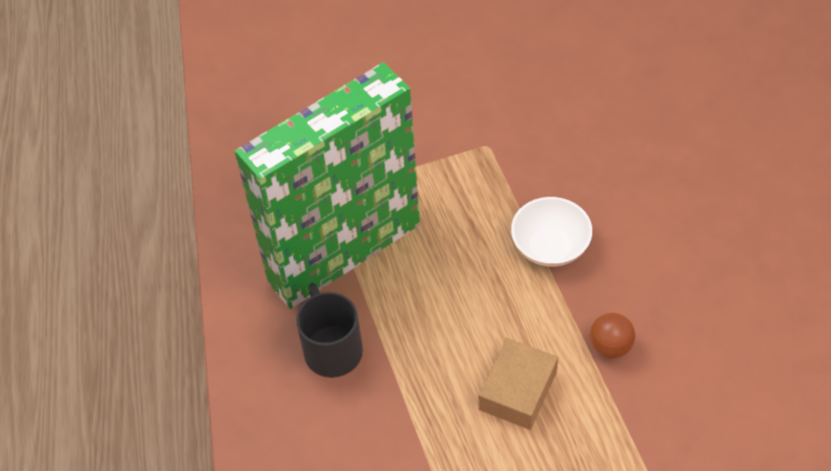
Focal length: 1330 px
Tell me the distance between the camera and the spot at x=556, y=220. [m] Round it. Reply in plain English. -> The depth of the spot at x=556, y=220 is 1.8 m.
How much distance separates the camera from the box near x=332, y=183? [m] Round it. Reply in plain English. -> The box near x=332, y=183 sits 1.6 m from the camera.
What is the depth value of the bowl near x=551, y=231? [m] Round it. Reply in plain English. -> The depth of the bowl near x=551, y=231 is 1.8 m.
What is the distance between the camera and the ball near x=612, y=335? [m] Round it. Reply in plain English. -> The range from the camera to the ball near x=612, y=335 is 1.6 m.
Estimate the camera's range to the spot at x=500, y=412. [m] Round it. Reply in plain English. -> In this image, the depth of the spot at x=500, y=412 is roughly 1.6 m.
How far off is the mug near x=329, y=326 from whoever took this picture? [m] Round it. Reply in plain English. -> Along the camera's viewing axis, the mug near x=329, y=326 is 1.7 m out.
